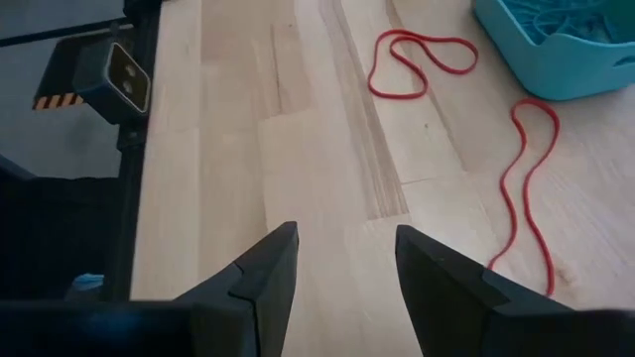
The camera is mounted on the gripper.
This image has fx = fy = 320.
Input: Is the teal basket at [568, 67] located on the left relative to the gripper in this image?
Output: no
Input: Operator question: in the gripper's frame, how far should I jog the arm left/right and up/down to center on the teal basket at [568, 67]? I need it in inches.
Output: right: 5.9 in and up: 2.1 in
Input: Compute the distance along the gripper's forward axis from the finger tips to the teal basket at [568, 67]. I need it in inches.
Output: 4.8 in
